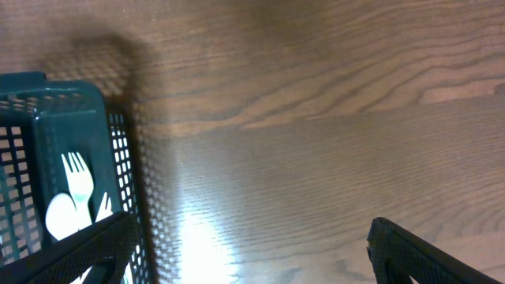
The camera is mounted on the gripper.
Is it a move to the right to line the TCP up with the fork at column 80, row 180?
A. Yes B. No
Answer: B. No
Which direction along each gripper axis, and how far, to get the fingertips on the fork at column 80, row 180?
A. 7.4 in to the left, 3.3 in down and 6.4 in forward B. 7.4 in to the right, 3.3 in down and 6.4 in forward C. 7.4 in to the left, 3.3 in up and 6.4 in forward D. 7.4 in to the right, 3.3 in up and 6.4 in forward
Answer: A. 7.4 in to the left, 3.3 in down and 6.4 in forward
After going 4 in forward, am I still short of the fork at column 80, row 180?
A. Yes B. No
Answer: A. Yes
